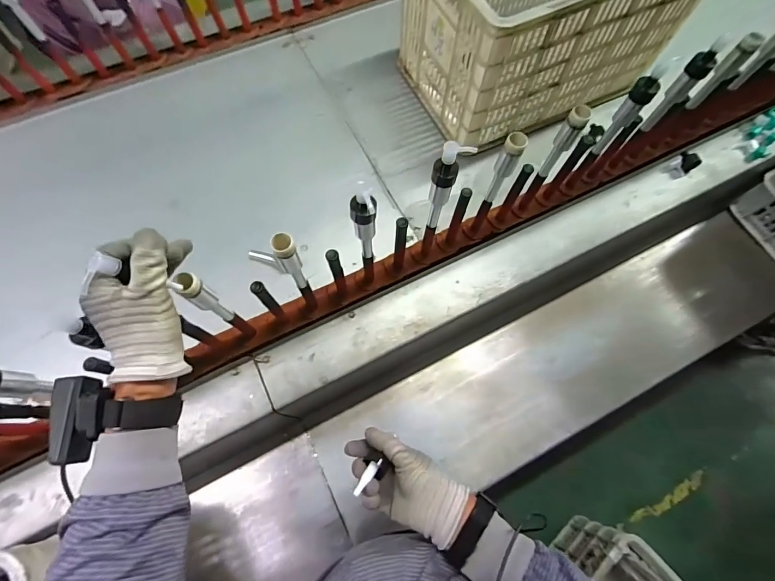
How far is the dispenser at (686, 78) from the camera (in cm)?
55.7
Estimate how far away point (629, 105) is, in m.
0.524
